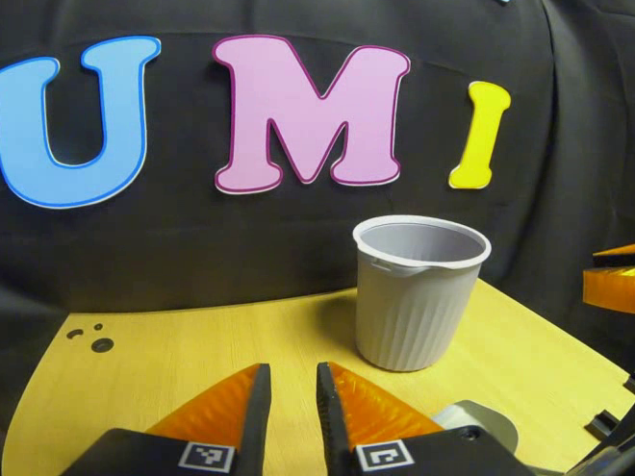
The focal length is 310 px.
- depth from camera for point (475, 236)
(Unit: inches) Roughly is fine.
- Maybe 20 in.
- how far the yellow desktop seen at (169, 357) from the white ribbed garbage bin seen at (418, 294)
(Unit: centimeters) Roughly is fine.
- Close to 47 cm.
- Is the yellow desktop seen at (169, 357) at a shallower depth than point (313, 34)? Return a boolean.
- false
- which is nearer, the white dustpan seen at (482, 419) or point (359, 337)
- The white dustpan seen at (482, 419).
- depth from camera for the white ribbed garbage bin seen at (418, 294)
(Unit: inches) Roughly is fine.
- It's roughly 17 in from the lens.
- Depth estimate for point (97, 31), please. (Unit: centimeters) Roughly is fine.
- 29 cm or so.
